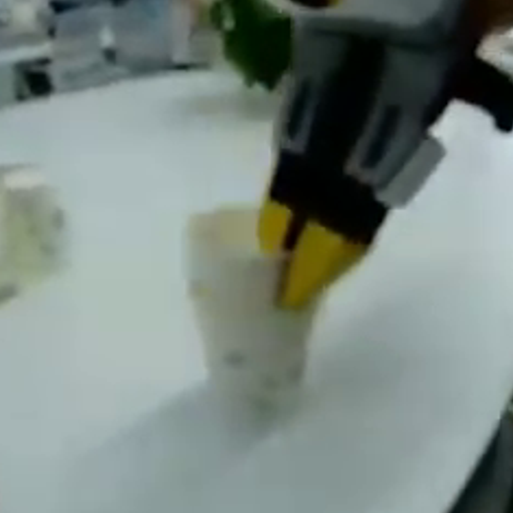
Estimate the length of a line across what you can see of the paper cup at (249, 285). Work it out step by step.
Physical span ≈ 11.1 cm
Edges: (232, 208), (277, 404)
Span in pixels = √((277 - 232)² + (404 - 208)²) = 201 px
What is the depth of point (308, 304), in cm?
21.1
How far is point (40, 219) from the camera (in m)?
0.370
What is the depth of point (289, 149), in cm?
20.3
